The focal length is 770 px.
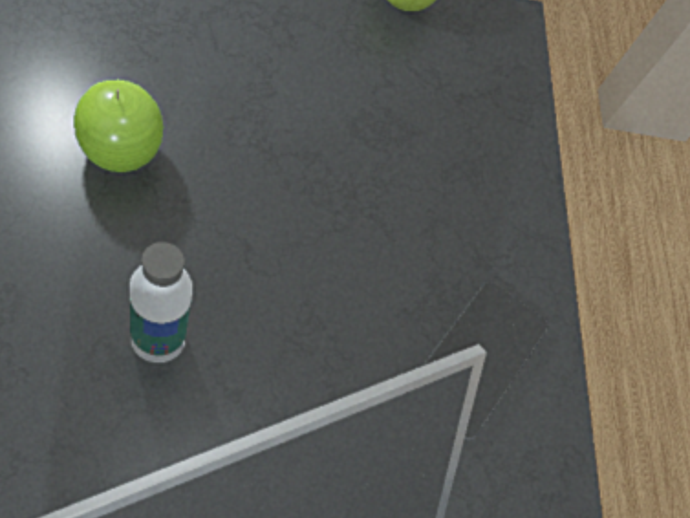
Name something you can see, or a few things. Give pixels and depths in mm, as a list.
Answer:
- bottle (160, 304): 570 mm

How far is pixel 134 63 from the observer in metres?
0.812

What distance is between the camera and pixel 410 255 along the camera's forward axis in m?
0.777

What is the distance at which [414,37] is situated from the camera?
929mm

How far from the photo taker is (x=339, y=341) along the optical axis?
70.8 centimetres

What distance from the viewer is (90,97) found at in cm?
69.2

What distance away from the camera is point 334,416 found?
449 millimetres

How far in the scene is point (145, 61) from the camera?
2.681 ft

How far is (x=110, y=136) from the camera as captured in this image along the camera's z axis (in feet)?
2.247
